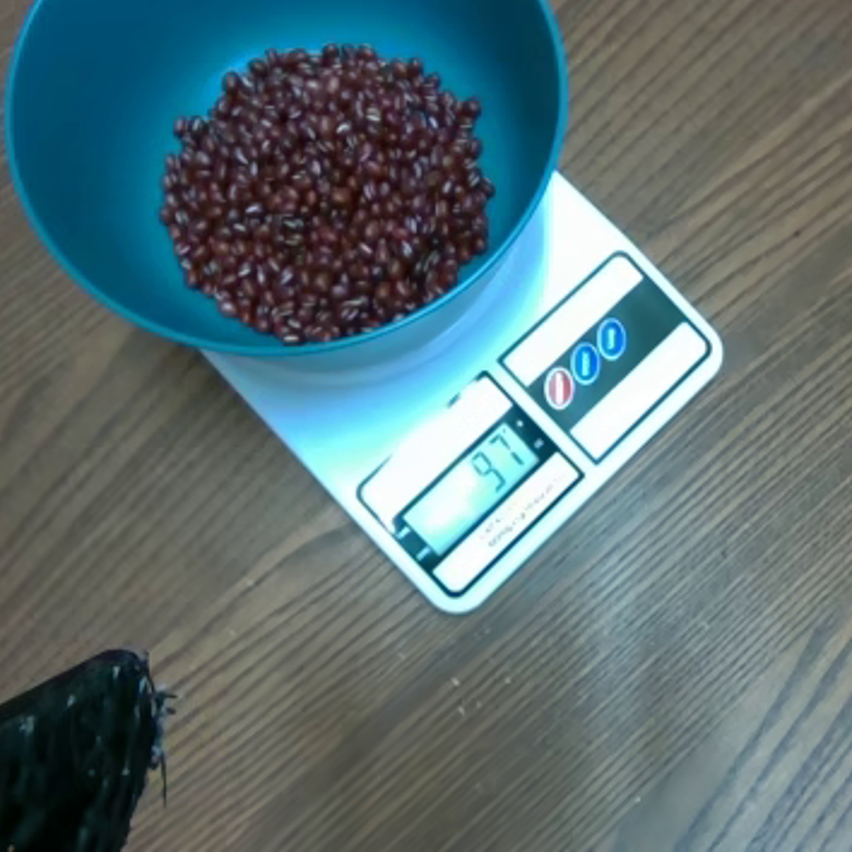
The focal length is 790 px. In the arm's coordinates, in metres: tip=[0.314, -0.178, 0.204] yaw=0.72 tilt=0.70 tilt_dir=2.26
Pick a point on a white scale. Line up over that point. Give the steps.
White scale: pixel (463, 439)
Going straight down, the gripper lands at: (520, 640)
Gap right in the image ≈ -0.023 m
Gap up in the image ≈ 0.074 m
Image right, in the arm's axes = (cos(yaw), sin(yaw)) = (cos(0.72), sin(0.72)) = (0.752, 0.659)
Image up, in the arm's axes = (-sin(yaw), cos(yaw)) = (-0.659, 0.752)
Move = gap right * image right + gap up * image up = -0.023 * (0.752, 0.659) + 0.074 * (-0.659, 0.752) = (-0.066, 0.040) m
Target = tip + move = (0.314, -0.178) + (-0.066, 0.040) = (0.248, -0.138) m
Length of the move = sqrt((-0.066)^2 + 0.040^2) = 0.077 m
Lined up before the move (within 0.02 m)? 0.077 >= 0.02, so no
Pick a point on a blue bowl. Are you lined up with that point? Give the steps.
Blue bowl: pixel (131, 49)
Going straight down, the gripper lands at: (520, 640)
Gap right in the image ≈ -0.138 m
Gap up in the image ≈ 0.198 m
Image right, in the arm's axes = (cos(yaw), sin(yaw)) = (cos(0.72), sin(0.72)) = (0.752, 0.659)
Image up, in the arm's axes = (-sin(yaw), cos(yaw)) = (-0.659, 0.752)
Move = gap right * image right + gap up * image up = -0.138 * (0.752, 0.659) + 0.198 * (-0.659, 0.752) = (-0.234, 0.058) m
Target = tip + move = (0.314, -0.178) + (-0.234, 0.058) = (0.080, -0.120) m
Length of the move = sqrt((-0.234)^2 + 0.058^2) = 0.241 m
Lined up (within 0.02 m)? 0.241 >= 0.02, so no
